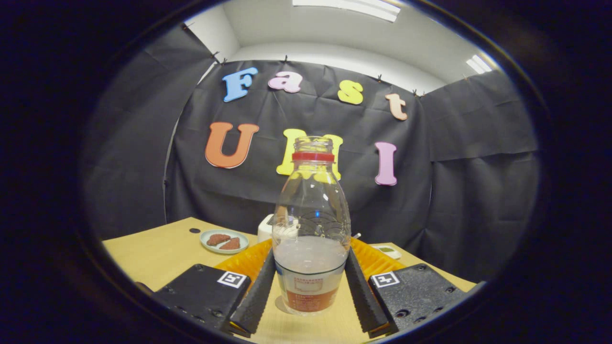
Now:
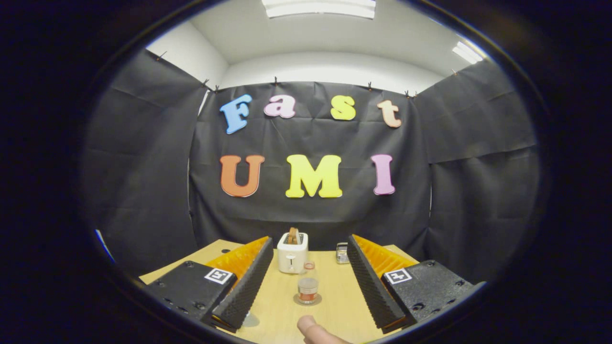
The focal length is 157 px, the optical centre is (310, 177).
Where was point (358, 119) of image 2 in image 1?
[365, 105]
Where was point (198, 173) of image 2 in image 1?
[183, 138]
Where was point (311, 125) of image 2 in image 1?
[315, 103]
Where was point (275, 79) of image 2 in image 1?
[285, 58]
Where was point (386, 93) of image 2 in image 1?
[395, 88]
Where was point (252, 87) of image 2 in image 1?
[261, 62]
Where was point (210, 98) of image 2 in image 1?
[215, 68]
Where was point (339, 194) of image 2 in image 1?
[337, 177]
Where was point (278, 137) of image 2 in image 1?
[277, 110]
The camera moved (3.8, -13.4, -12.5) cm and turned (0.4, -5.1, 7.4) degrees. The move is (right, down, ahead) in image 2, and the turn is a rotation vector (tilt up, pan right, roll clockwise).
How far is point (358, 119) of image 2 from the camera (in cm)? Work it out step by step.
Same point in image 1: (365, 105)
Lens distortion: too large to triangulate
Depth ≈ 103.8 cm
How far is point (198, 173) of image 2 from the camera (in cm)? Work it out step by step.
Same point in image 1: (183, 138)
Lens distortion: too large to triangulate
Depth ≈ 89.8 cm
